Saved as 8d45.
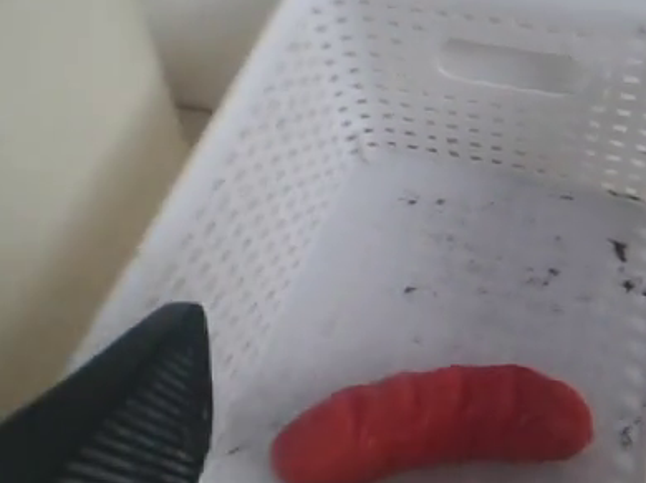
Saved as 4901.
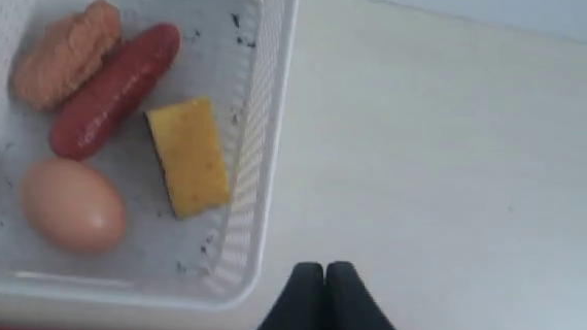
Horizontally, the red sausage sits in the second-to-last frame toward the right.
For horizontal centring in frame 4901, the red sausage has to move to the right.
